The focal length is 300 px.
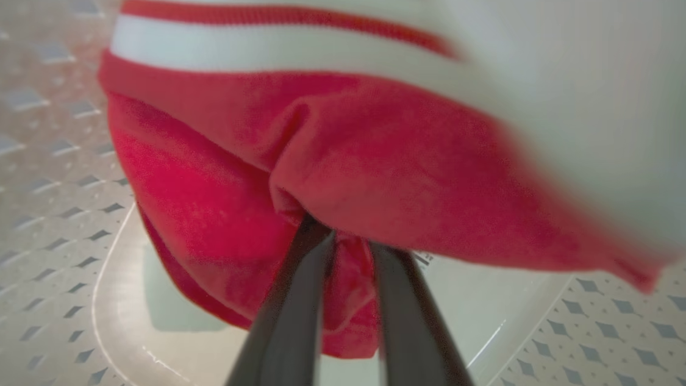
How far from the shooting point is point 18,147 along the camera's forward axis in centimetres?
8.4

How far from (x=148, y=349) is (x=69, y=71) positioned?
0.447 feet

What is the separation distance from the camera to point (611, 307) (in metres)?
0.120

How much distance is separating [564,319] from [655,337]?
0.032 m

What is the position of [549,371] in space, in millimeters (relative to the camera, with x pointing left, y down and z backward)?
(-90, 77, -124)

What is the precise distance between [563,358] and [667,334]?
3.8cm

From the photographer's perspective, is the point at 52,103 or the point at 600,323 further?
the point at 600,323

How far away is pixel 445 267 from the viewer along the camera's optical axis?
17.7 cm

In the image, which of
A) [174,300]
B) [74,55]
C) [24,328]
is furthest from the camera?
[174,300]

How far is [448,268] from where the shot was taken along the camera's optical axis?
0.176 meters

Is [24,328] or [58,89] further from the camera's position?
[24,328]

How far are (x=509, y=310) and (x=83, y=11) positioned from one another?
209 millimetres

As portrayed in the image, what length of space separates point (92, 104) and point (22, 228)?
0.051 metres

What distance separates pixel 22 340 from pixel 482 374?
0.202 metres

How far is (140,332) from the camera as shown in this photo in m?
0.150

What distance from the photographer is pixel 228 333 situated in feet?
0.552

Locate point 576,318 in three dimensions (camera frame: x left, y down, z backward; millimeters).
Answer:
(-104, 56, -128)

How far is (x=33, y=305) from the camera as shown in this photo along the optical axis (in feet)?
0.360

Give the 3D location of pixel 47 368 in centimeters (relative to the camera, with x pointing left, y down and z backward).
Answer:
(12.0, 7.1, -11.2)

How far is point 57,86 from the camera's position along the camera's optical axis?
0.279ft

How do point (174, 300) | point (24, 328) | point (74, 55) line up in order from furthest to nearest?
point (174, 300) > point (24, 328) > point (74, 55)

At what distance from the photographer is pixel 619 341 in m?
0.112
